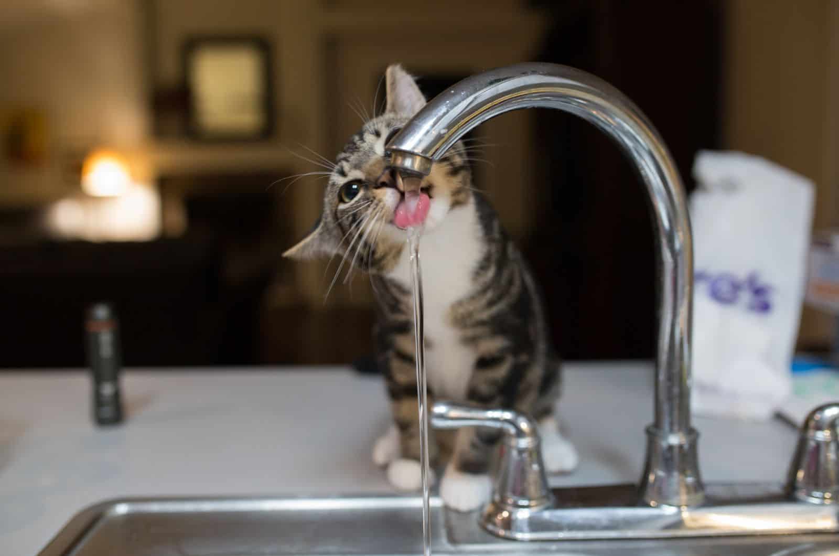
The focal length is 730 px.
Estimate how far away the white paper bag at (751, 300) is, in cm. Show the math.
Endpoints: (754, 155), (733, 417)
Physical size ≈ 30.4 cm
Size in pixels = √((754 − 733)² + (417 − 155)²) = 263 px
Distance from the camera = focal length × physical size / size in pixels = 730 × 30.4 / 263 = 84.4 cm
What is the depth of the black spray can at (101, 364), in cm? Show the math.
Endpoints: (99, 302), (109, 426)
Physical size ≈ 14.7 cm
Size in pixels = √((109 − 99)² + (426 − 302)²) = 124 px
Distance from the camera = focal length × physical size / size in pixels = 730 × 14.7 / 124 = 86.5 cm
